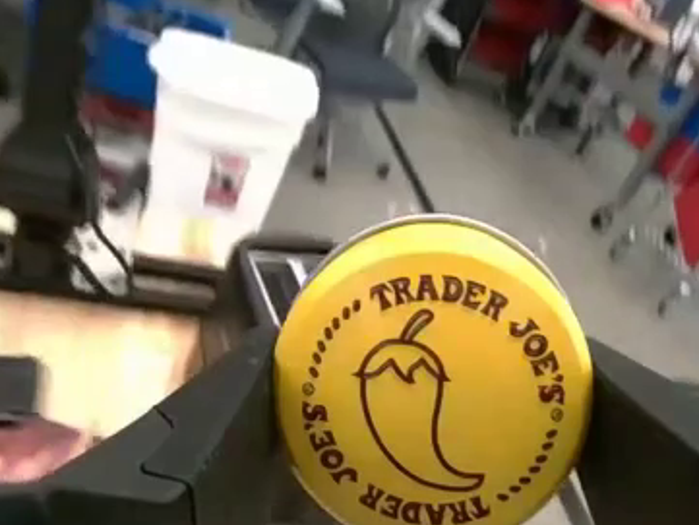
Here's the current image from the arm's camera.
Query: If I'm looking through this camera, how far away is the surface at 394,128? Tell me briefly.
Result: Somewhere near 11.3 feet.
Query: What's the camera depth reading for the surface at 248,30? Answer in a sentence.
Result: I'd say 9.3 feet.
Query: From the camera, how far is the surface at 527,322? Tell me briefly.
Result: About 0.3 feet from the camera.
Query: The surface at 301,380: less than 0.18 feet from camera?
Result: no
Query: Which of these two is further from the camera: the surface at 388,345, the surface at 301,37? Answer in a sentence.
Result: The surface at 301,37 is more distant.
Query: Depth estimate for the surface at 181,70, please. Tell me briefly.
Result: 5.2 feet.
